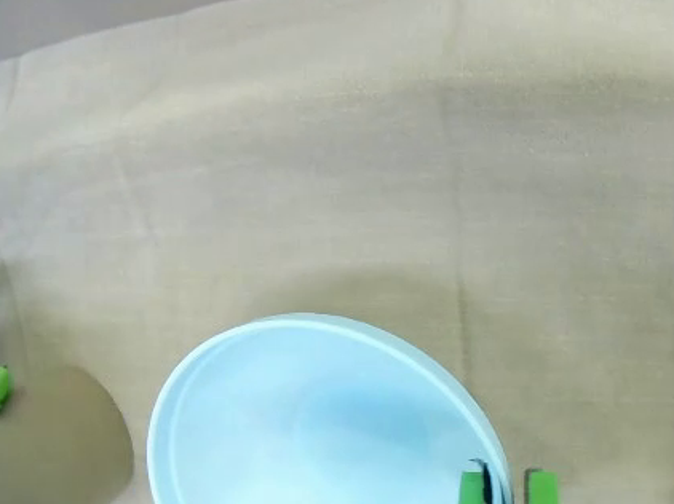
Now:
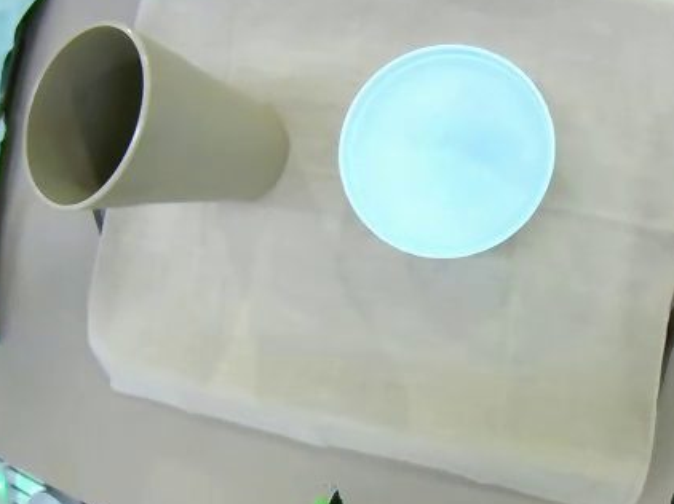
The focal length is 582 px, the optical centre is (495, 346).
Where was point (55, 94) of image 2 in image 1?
out of view
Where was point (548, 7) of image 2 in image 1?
[450, 134]
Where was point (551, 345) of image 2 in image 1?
out of view
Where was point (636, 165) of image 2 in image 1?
[661, 404]
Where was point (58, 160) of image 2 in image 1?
out of view
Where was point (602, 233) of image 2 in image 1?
out of view
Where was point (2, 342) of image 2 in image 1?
out of view
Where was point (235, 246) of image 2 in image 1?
out of view
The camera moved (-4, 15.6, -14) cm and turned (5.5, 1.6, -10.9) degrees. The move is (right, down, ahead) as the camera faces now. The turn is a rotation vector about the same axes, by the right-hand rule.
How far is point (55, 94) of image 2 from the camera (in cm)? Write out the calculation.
In image 1: out of view, so can't triangulate
Depth ≈ 20.3 cm
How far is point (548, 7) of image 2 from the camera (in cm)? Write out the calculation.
In image 1: (450, 134)
Lens distortion: too large to triangulate
Depth ≈ 30.9 cm
